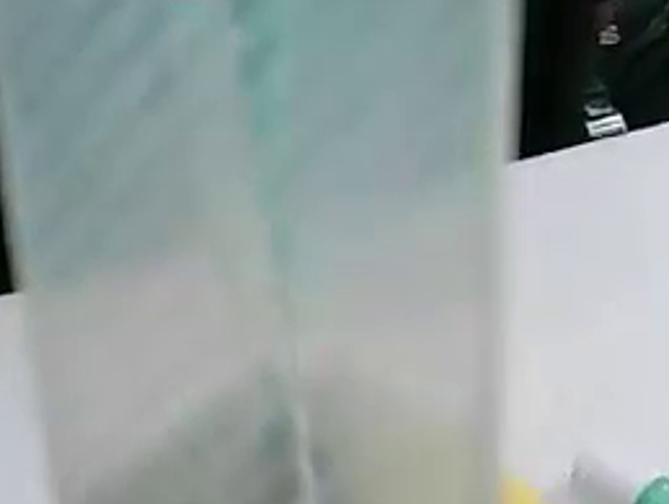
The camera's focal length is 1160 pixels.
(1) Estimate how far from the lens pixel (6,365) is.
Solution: 18.2 in
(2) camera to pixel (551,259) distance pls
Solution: 17.8 in
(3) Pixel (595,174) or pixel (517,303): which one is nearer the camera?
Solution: pixel (517,303)
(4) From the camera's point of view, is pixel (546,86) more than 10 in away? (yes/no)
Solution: yes
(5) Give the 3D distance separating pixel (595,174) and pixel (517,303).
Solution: 4.1 in
